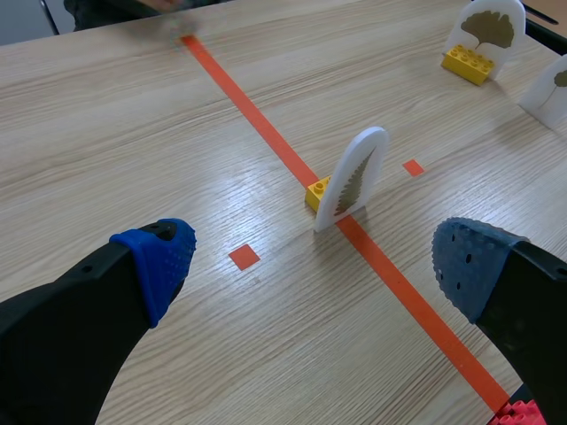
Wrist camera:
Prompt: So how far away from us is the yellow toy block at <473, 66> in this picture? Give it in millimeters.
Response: Somewhere near 485 millimeters.

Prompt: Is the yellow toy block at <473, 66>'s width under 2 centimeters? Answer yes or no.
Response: no

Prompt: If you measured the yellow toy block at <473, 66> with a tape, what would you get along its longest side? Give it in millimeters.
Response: I make the yellow toy block at <473, 66> about 63 millimeters.

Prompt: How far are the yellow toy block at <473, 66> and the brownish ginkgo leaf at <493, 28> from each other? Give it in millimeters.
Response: Somewhere around 51 millimeters.

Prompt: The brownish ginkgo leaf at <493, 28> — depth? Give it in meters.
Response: I'd estimate 0.470 meters.

